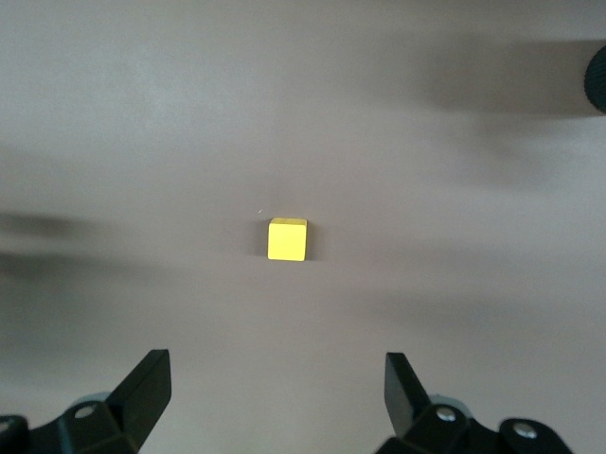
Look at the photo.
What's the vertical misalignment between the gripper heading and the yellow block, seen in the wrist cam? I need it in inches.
0.3 inches up.
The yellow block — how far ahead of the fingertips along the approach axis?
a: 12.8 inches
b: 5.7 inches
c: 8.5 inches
a
